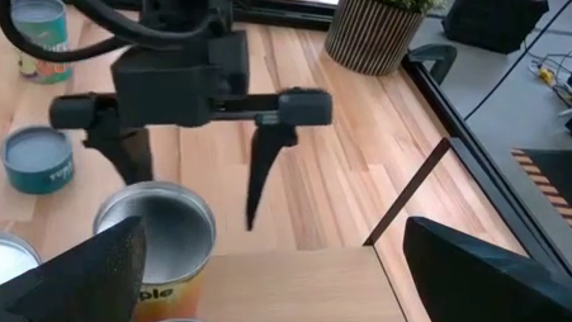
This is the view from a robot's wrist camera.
Along the gripper's axis, how far is the green-labelled can at (x=36, y=150) ahead of the jaws? Use a full sentence.
Answer: Projected onto the approach axis, the distance from the fingertips to the green-labelled can at (x=36, y=150) comes to 283 mm.
Check whether the green-labelled can at (x=36, y=150) lies right of the TCP.
Answer: no
